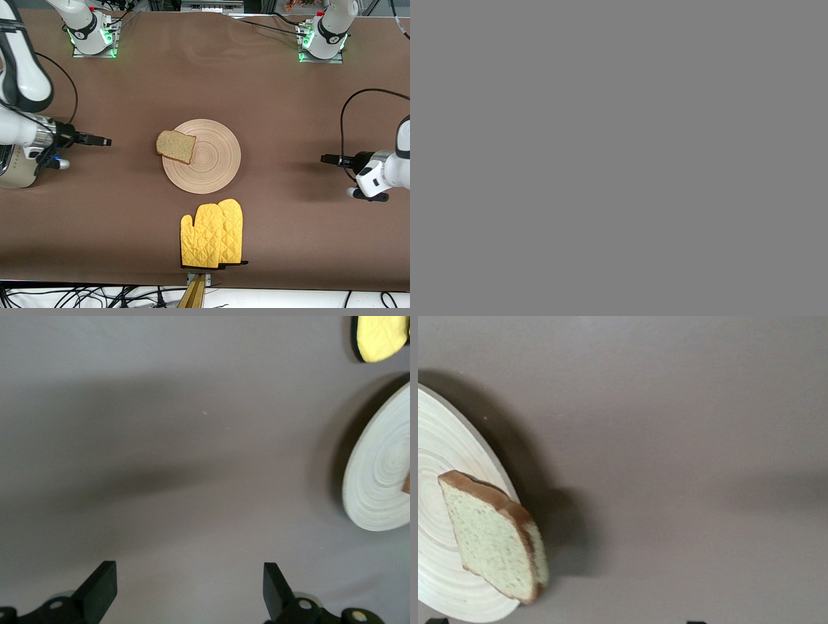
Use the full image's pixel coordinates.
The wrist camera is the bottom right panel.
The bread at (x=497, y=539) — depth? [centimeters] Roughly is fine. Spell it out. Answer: thirty-five centimetres
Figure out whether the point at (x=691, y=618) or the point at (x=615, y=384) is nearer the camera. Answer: the point at (x=615, y=384)
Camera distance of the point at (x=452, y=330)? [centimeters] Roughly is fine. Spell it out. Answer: thirty-six centimetres
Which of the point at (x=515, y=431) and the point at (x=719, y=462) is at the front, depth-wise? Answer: the point at (x=719, y=462)
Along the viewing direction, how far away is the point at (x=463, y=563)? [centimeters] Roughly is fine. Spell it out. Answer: forty-three centimetres
